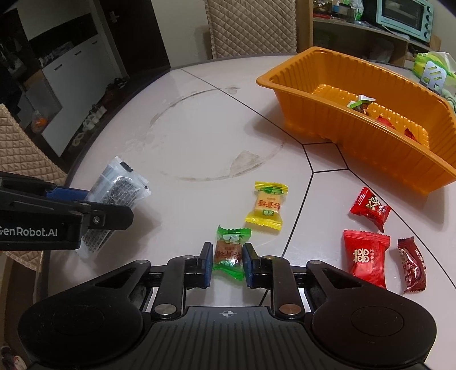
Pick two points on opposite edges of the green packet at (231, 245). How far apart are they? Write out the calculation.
Actual size ≈ 3.3 cm
Endpoints: (227, 273), (234, 229)
Size in the image = √((234 - 227)² + (273 - 229)²) = 45 px
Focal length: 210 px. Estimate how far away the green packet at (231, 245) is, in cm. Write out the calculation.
Distance from the camera = focal length × actual size / size in the image = 210 × 3.3 / 45 = 15.4 cm
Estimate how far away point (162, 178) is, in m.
0.24
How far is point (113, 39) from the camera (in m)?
1.96
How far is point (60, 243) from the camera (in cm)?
8.3
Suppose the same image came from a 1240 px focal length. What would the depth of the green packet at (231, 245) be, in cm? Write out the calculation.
Distance from the camera = focal length × actual size / size in the image = 1240 × 3.3 / 45 = 90.9 cm
